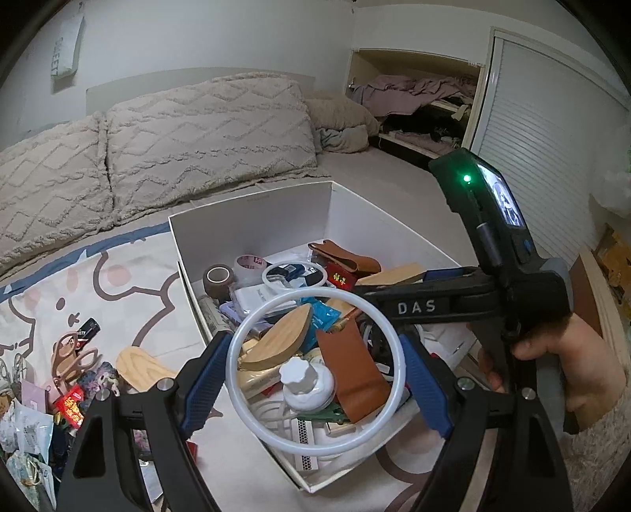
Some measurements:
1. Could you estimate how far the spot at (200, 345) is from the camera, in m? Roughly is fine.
Seen from the camera, the spot at (200, 345) lies at a depth of 0.26 meters.
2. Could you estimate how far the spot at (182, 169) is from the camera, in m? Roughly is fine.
Seen from the camera, the spot at (182, 169) lies at a depth of 0.52 meters.
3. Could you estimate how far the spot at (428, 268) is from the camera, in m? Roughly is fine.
Seen from the camera, the spot at (428, 268) lies at a depth of 0.28 meters.
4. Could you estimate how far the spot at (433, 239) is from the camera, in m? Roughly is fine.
Seen from the camera, the spot at (433, 239) lies at a depth of 0.53 meters.
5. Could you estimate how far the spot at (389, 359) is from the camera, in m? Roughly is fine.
Seen from the camera, the spot at (389, 359) lies at a depth of 0.25 meters.
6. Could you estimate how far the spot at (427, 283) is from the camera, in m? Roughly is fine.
Seen from the camera, the spot at (427, 283) lies at a depth of 0.13 meters.
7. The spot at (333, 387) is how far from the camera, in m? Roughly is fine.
The spot at (333, 387) lies at roughly 0.20 meters from the camera.
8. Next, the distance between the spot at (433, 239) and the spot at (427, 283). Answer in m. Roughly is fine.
A string stretched from the spot at (433, 239) to the spot at (427, 283) would measure 0.46 meters.
